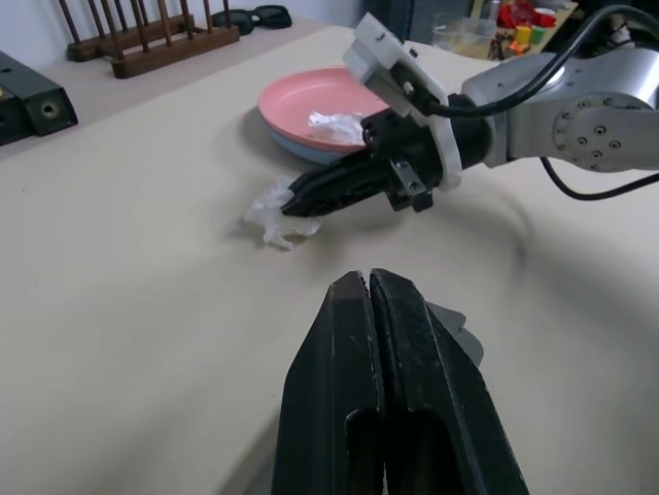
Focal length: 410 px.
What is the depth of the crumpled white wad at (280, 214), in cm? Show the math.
Actual size ≈ 3.9 cm
Edges: (262, 194), (298, 235)
Size in the image = √((298 - 262)² + (235 - 194)²) = 55 px
Depth = focal length · actual size / size in the image = 410 · 3.9 / 55 = 29.1 cm
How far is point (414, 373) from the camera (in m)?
0.062
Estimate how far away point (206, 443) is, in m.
0.190
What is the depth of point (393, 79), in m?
0.220
